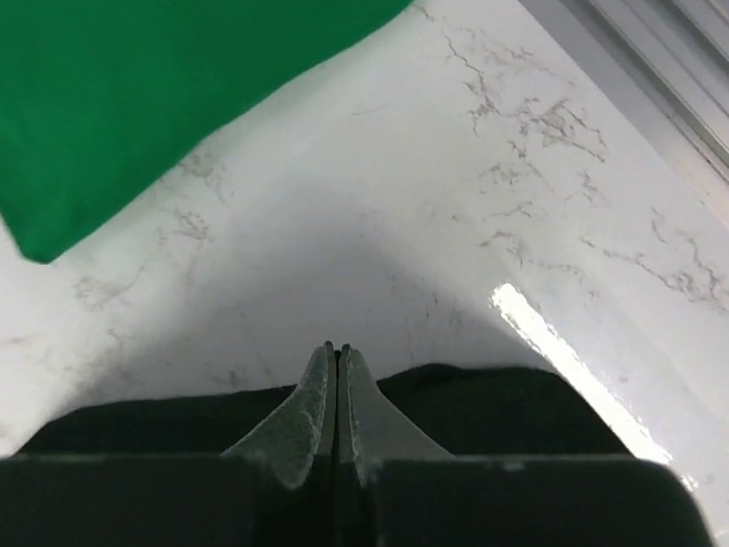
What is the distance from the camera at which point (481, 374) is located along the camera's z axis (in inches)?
9.49

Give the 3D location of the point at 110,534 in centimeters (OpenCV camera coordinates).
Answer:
(-1.5, 1.5, 3.0)

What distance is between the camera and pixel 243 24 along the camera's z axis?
0.224 m

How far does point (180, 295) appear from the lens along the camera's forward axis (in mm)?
261

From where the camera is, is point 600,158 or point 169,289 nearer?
point 600,158

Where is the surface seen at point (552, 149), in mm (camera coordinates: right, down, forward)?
(81, -53, 230)

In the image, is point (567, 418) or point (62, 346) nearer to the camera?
point (567, 418)

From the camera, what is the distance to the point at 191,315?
10.26 inches

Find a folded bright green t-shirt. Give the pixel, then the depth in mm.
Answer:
[146, 70], 229 mm

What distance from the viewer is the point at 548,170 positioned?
0.231 meters

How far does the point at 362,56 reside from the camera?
238 millimetres

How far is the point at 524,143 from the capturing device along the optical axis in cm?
23.1

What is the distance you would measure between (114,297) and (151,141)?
86mm

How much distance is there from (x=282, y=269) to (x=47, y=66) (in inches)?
5.51

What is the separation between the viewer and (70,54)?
0.761 ft

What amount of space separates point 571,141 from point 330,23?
114mm

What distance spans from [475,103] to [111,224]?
186 mm
